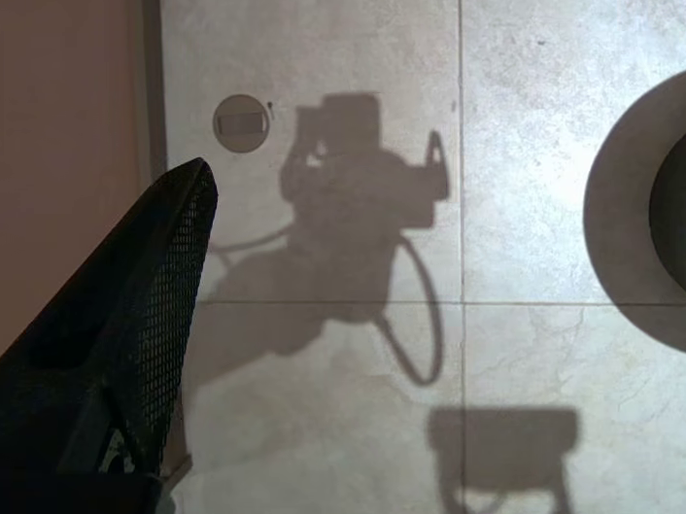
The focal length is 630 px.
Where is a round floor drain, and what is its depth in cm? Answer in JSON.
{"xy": [241, 119], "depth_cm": 63.9}
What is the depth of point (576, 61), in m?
0.595
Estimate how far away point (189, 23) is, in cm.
63.7
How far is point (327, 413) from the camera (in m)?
0.654
